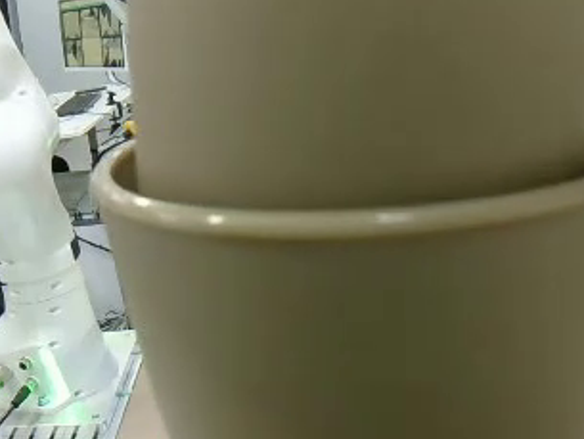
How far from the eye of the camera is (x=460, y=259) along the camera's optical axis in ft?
0.206

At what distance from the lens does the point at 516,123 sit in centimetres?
6.4

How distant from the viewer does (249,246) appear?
6.6 cm

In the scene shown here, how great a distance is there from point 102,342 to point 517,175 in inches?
36.01

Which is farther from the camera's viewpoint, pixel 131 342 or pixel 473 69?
pixel 131 342

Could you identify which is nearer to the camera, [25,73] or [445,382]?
[445,382]

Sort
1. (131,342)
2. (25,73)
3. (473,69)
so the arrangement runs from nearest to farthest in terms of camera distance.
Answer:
(473,69) → (25,73) → (131,342)

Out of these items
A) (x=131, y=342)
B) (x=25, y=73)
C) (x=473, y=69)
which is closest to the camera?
(x=473, y=69)

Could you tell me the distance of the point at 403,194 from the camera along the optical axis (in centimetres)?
6.5

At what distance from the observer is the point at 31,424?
82.8 centimetres

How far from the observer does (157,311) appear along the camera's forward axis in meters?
0.077

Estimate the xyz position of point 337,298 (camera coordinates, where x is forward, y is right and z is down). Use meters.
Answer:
(0.065, 0.004, 0.008)

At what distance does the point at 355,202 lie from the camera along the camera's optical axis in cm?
6.6

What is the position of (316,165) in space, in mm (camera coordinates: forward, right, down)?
(66, 2, -5)

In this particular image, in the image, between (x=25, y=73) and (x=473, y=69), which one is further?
(x=25, y=73)

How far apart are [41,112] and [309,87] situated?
2.572ft

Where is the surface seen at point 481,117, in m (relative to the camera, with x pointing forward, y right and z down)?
(0.063, 0.018, -0.010)

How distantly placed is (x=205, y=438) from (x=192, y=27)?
0.049 metres

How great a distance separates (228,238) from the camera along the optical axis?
0.066m

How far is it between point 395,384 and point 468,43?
0.115 feet

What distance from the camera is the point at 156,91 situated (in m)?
0.074

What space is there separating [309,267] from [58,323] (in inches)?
33.64
